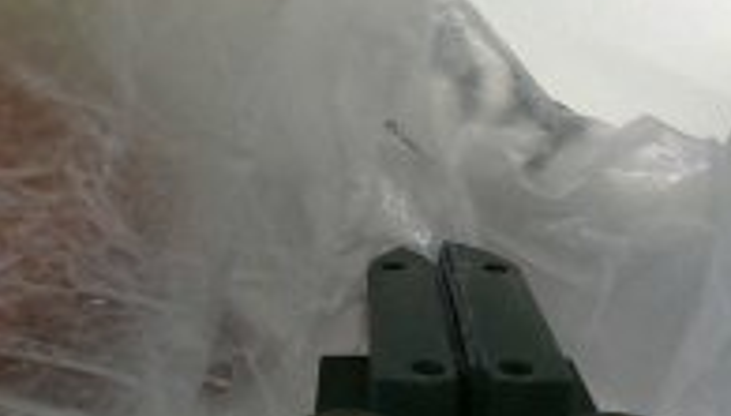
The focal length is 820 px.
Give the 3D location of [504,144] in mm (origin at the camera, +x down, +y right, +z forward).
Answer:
(-10, 23, 134)

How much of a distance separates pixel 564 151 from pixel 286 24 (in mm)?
52

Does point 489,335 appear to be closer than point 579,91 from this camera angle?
Yes

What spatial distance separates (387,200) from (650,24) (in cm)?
8.0

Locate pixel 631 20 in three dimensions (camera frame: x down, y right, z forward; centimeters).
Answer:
(-3.9, 5.6, 17.6)

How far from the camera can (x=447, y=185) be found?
0.433ft

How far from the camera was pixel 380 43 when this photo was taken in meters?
0.145

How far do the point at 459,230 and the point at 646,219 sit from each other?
1.09 inches

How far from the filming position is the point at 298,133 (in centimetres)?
13.9

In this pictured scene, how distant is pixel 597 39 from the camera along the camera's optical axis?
174 millimetres

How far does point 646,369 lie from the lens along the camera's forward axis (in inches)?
4.22

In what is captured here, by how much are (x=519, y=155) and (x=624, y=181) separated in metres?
0.018

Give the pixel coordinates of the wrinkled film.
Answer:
[136,118]

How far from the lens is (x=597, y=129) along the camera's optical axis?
0.134 m

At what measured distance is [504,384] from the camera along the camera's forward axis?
7.6cm

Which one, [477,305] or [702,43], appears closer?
[477,305]

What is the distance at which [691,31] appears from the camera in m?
0.172
